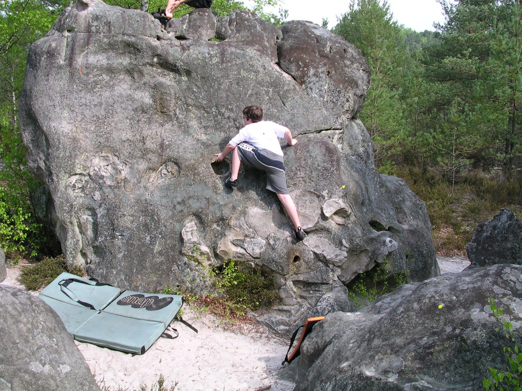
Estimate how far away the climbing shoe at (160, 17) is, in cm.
610.0
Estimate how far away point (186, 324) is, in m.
5.225
